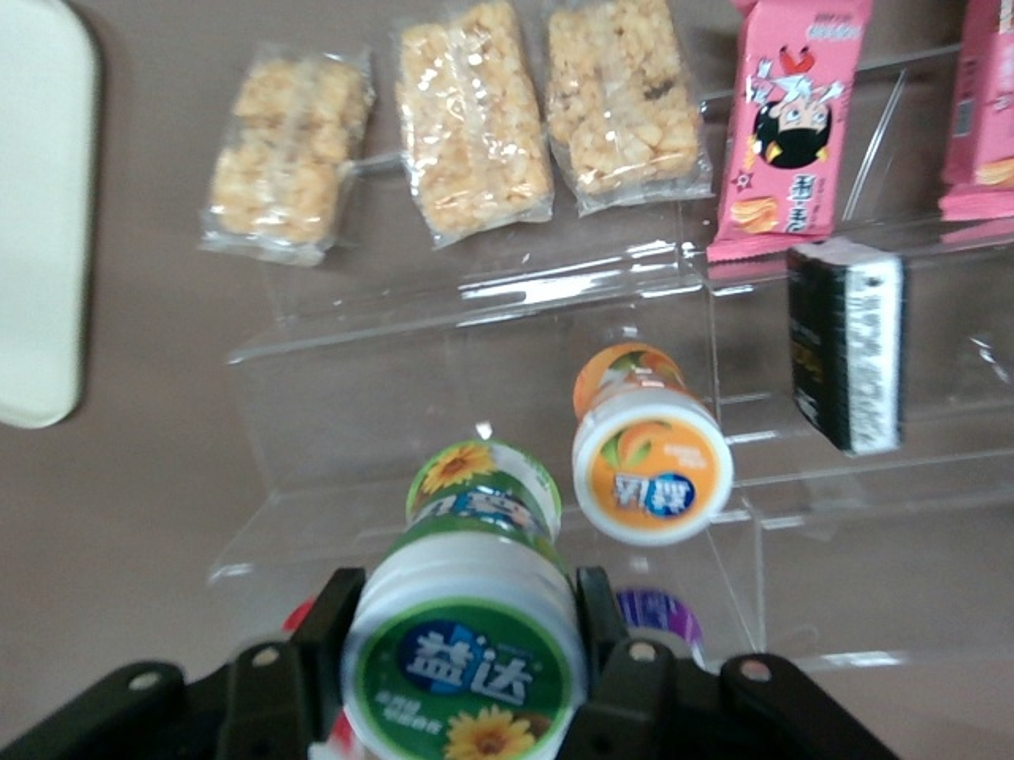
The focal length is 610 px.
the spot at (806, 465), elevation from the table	0 mm.
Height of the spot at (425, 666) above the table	265 mm.
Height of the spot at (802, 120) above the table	67 mm.
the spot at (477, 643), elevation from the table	264 mm.
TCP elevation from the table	233 mm.
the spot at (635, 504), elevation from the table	170 mm.
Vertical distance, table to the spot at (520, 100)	42 mm.
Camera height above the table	363 mm.
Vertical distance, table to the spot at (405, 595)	263 mm.
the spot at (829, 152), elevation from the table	66 mm.
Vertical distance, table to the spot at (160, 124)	0 mm.
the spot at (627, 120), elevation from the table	49 mm.
